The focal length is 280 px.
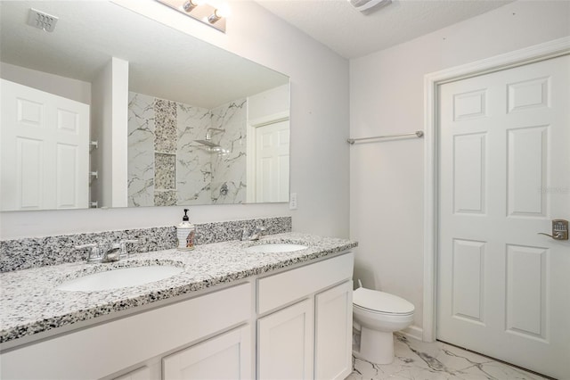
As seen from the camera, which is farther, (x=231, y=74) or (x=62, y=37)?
(x=231, y=74)

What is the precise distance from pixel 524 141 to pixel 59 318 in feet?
8.04

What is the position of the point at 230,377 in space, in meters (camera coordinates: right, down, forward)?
(-0.20, 0.67, 1.01)

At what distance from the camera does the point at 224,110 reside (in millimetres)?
1680

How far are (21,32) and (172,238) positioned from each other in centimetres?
98

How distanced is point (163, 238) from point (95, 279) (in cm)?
35

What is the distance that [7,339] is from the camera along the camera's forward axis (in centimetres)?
59

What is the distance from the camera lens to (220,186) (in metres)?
1.65

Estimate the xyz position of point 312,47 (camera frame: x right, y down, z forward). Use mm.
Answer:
(213, -1113, 2211)

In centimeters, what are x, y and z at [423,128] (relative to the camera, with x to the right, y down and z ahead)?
(106, -48, 217)

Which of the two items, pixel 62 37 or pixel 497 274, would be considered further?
pixel 497 274

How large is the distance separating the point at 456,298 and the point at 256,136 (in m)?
1.89

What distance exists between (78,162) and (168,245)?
521mm

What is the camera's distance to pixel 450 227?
213 centimetres

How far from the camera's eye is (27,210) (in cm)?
104

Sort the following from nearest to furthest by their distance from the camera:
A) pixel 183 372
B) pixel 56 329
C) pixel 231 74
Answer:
pixel 56 329, pixel 183 372, pixel 231 74

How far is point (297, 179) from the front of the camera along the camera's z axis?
2.10 meters

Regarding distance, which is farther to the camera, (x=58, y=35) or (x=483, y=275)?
(x=483, y=275)

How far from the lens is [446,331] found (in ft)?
7.00

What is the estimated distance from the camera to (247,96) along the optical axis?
5.87 ft

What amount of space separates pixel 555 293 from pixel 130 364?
2284mm

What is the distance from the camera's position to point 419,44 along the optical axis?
2.20m

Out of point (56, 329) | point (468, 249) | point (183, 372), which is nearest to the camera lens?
point (56, 329)
